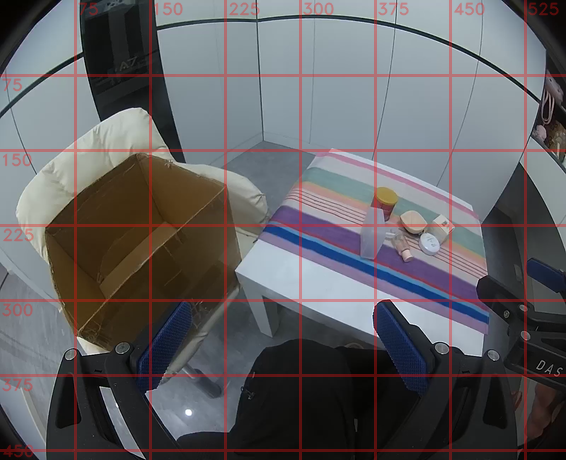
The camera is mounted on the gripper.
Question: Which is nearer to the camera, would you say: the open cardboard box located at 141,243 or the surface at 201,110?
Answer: open cardboard box located at 141,243

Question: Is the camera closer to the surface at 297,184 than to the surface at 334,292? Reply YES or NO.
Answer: NO

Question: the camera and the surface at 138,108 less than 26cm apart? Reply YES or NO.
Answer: NO

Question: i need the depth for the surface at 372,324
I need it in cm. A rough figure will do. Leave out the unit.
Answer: 32

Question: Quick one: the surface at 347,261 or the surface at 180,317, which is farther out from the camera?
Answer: surface at 347,261

